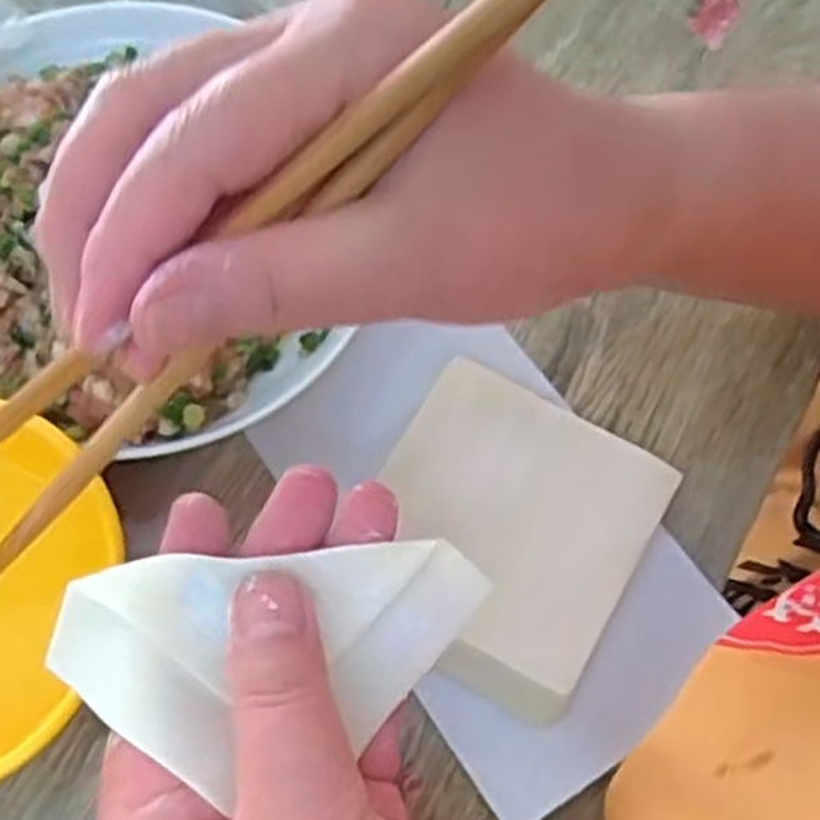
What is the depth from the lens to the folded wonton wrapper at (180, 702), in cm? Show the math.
Edge pixels: (47, 649), (467, 626)
Physical span across the view ≈ 9.8 cm
Apparent span = √((467 − 47)² + (649 − 626)²) = 421 px
Focal length ≈ 1040 px
Distance = focal length × physical span / apparent span = 1040 × 9.8 / 421 = 24.2 cm
